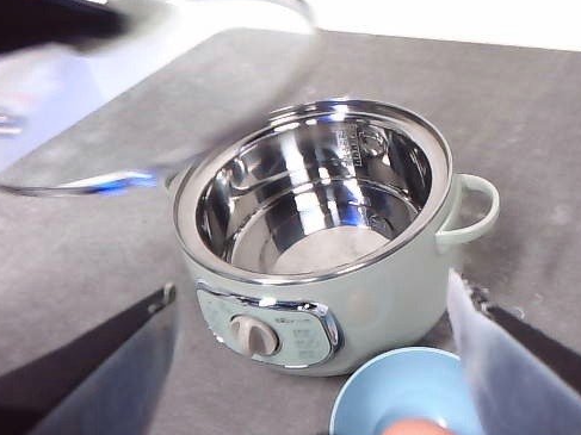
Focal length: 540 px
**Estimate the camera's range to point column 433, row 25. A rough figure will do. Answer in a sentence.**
Measured from the camera, point column 433, row 25 is 0.84m away.

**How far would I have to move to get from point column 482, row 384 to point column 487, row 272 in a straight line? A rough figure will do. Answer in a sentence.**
The vector from point column 482, row 384 to point column 487, row 272 has a length of 0.41m.

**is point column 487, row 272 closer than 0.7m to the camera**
yes

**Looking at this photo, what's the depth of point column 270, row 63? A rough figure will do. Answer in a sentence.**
From where the picture was taken, point column 270, row 63 is about 0.91m away.

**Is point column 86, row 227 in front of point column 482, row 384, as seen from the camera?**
no

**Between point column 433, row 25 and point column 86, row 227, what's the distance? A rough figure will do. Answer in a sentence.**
Measured in 3D, the distance from point column 433, row 25 to point column 86, row 227 is 0.60m.

